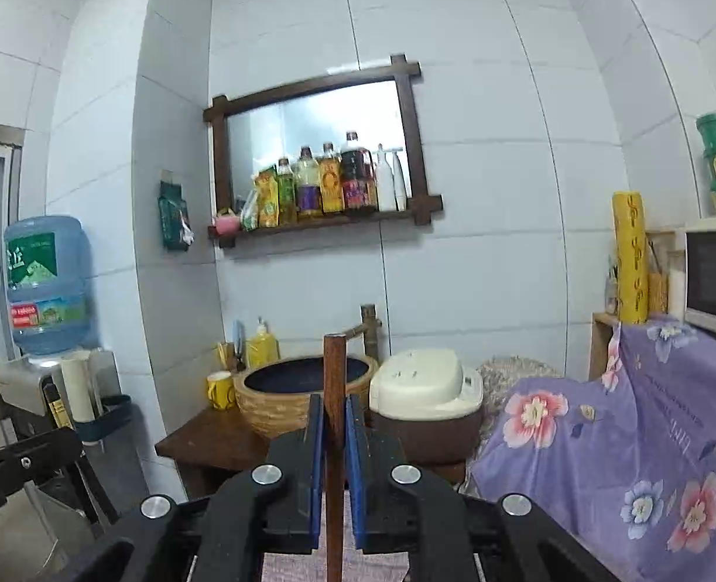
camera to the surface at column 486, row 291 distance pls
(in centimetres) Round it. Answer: 106 centimetres
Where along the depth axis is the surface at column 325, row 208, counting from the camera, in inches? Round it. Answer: 41 inches
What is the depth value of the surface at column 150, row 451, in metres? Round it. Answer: 0.88 metres
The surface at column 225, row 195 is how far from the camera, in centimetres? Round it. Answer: 116 centimetres
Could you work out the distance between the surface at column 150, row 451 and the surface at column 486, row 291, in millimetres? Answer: 1141 millimetres
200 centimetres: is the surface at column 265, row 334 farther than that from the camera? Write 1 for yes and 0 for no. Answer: 0
